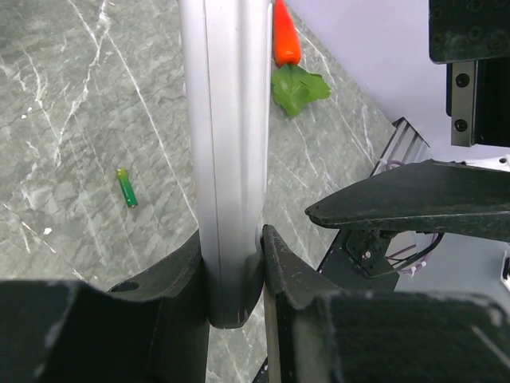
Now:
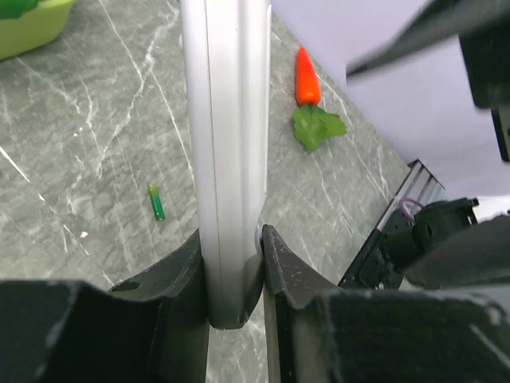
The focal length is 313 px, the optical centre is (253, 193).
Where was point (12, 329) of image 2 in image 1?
on the gripper
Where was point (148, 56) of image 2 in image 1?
[102, 15]
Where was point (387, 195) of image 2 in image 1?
[373, 158]
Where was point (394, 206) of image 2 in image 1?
[380, 169]
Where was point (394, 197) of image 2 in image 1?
[380, 160]
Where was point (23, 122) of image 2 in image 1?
out of view
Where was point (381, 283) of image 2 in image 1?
[368, 251]
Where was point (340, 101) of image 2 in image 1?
[322, 58]
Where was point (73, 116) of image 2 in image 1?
[18, 94]
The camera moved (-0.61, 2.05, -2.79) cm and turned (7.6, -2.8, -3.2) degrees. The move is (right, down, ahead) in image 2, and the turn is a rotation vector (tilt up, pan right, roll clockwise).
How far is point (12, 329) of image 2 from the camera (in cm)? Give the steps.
Match in image 1: it moves with the camera, so can't triangulate
Depth ≈ 3.1 cm
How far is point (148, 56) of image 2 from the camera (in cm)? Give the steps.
Match in image 1: (102, 15)
Lens distortion: small
Corrected for the turn = (102, 15) rotated by (-7.6, 2.8, 3.2) degrees = (137, 62)
Disparity in x = 137 − 148 = -11 px
Pixels from centre = 137 − 253 = -116 px
Depth = (focal length × move right − pixels from centre × move ahead) / disparity = (313 × (-0.61) − (-116) × (-2.79)) / (-11) = (-190.93 − 323.64) / (-11) = -514.57 / (-11) = 46.8 cm
